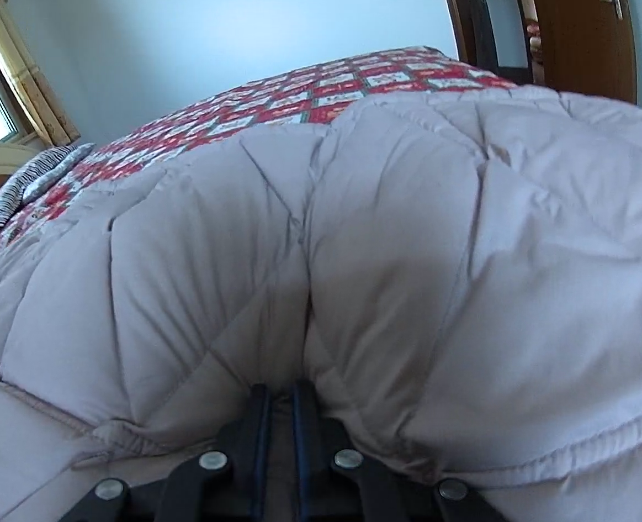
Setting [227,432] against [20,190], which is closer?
[227,432]

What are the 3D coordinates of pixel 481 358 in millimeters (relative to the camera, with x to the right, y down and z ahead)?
(42, 23, 77)

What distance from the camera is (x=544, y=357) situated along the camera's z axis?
0.069m

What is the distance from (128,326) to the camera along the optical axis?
0.102 m

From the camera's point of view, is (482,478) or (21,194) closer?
(482,478)

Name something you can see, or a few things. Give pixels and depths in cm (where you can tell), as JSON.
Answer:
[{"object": "striped pillow", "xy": [32, 182], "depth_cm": 100.7}, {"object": "red bear-patterned bedspread", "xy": [346, 83]}, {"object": "pale beige quilted jacket", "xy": [457, 237], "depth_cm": 9.4}, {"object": "brown door", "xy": [573, 16]}]

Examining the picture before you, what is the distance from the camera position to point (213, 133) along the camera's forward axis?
0.520 m

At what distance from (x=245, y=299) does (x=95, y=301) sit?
0.192ft

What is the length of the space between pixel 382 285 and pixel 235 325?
0.052 metres

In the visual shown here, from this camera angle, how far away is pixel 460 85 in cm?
43.7

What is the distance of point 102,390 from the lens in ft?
0.310

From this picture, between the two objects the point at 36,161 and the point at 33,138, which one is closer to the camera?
the point at 36,161

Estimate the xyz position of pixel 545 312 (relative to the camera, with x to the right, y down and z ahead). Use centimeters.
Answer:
(5.9, 1.1, 7.3)

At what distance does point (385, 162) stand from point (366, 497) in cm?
11.3

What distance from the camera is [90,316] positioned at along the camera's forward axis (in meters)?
0.103

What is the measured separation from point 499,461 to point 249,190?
0.430 ft

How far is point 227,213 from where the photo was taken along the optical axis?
0.128m

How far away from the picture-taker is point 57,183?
3.377 feet
